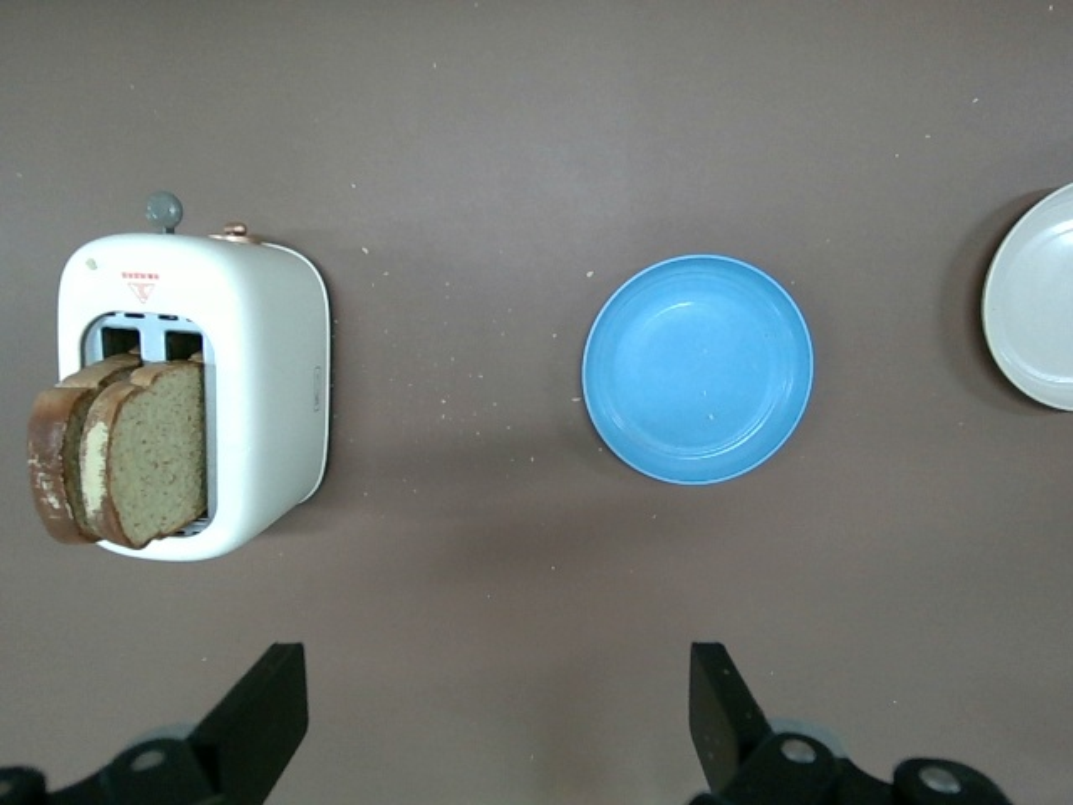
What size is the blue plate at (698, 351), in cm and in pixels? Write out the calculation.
Actual span: about 19.8 cm
Edge pixels: (582, 369), (812, 369)
Span in pixels = 812 - 582 = 230 px
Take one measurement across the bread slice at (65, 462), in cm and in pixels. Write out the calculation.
Actual span: about 10.2 cm
Edge pixels: (48, 531), (91, 364)
Span in pixels = sqrt((91 - 48)^2 + (531 - 364)^2) = 172 px
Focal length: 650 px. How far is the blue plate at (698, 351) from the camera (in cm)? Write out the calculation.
Distance = focal length * actual span / span in pixels = 650 * 19.8 / 230 = 56.0 cm
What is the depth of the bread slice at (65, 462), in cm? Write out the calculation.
Distance = focal length * actual span / span in pixels = 650 * 10.2 / 172 = 38.5 cm
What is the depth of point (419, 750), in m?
0.650
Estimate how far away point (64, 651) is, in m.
0.634
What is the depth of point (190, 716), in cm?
64.6
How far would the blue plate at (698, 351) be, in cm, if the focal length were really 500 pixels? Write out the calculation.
Distance = focal length * actual span / span in pixels = 500 * 19.8 / 230 = 43.0 cm
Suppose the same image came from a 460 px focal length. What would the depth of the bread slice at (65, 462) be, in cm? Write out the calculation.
Distance = focal length * actual span / span in pixels = 460 * 10.2 / 172 = 27.3 cm
